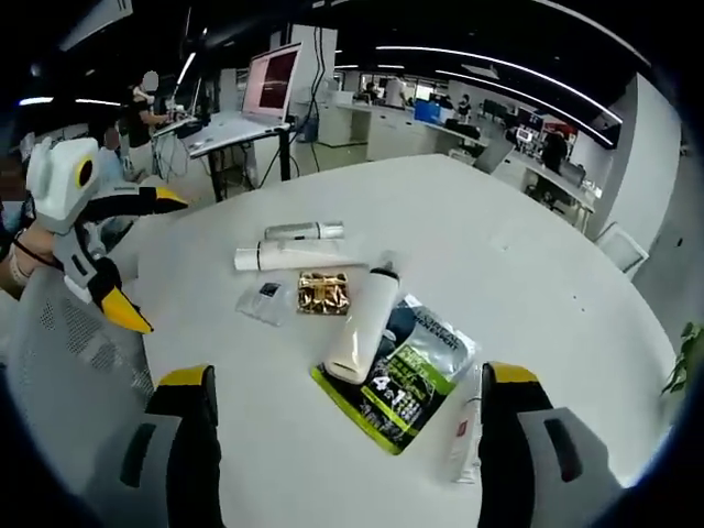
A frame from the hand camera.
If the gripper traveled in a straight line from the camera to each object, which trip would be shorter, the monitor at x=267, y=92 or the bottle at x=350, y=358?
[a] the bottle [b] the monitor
a

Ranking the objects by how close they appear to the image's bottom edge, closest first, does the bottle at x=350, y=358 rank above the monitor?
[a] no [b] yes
b

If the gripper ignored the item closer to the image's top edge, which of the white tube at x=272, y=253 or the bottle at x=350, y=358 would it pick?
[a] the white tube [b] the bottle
b

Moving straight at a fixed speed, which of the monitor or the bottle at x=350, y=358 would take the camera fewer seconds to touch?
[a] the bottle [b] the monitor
a

